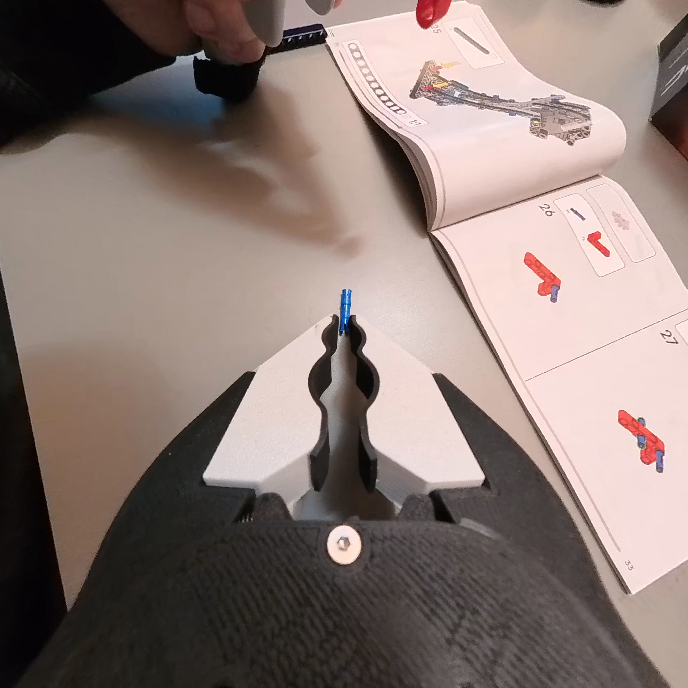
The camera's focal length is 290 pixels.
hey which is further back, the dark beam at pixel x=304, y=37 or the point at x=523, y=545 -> dark beam at pixel x=304, y=37
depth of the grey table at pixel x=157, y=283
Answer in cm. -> 15.6
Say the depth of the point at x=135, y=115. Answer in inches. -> 7.3
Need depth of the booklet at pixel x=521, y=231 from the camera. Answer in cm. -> 17.2
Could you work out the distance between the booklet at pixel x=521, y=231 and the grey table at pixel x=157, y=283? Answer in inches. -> 8.3
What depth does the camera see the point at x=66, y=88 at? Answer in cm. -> 16.6
